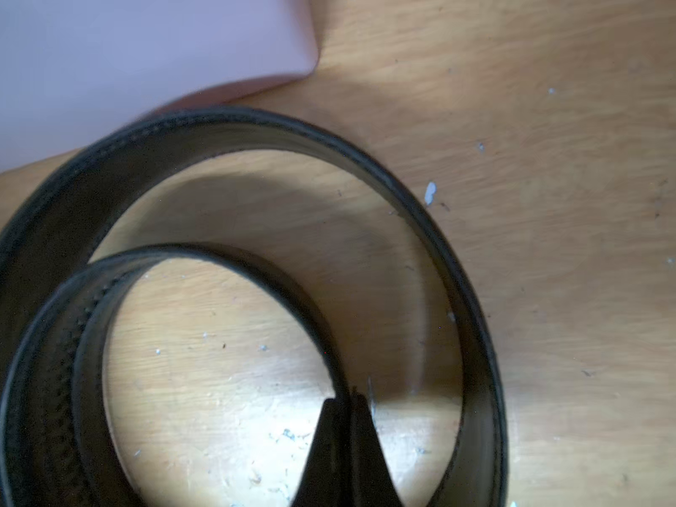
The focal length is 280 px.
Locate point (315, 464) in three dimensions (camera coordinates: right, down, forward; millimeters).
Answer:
(-5, 47, 68)

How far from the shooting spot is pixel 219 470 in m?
0.12

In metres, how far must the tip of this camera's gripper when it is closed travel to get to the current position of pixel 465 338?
0.05

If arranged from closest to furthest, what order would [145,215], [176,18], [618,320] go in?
[176,18]
[618,320]
[145,215]

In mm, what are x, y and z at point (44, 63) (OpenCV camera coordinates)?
(-83, -50, 78)

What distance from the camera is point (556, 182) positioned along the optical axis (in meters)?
0.10

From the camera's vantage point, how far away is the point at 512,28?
105mm

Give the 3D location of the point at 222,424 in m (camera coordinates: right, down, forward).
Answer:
(-0.051, 0.070, 0.124)

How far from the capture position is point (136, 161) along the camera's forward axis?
10.9 cm

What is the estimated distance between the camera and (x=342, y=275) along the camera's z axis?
0.12m

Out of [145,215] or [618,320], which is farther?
[145,215]

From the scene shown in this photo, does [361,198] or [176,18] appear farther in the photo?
[361,198]

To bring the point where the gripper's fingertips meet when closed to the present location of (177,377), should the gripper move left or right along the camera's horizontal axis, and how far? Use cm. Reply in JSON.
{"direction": "left", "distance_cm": 7.0}

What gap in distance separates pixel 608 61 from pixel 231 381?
0.18 metres

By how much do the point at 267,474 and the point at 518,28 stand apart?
7.58 inches

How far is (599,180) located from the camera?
4.08 inches

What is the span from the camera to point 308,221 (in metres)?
0.12

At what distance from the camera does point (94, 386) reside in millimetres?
128

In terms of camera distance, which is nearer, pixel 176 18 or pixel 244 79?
pixel 176 18

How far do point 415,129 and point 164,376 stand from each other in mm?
146

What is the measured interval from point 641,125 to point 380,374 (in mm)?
126

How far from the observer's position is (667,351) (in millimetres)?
103

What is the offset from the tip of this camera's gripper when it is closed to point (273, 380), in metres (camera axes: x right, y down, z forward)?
(-0.026, 0.000, 0.025)

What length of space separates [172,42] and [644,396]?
0.19m

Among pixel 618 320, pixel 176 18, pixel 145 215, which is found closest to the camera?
pixel 176 18

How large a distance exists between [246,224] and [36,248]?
0.266 ft

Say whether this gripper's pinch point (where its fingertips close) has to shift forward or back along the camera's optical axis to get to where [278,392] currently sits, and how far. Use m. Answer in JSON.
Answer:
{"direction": "forward", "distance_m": 0.025}
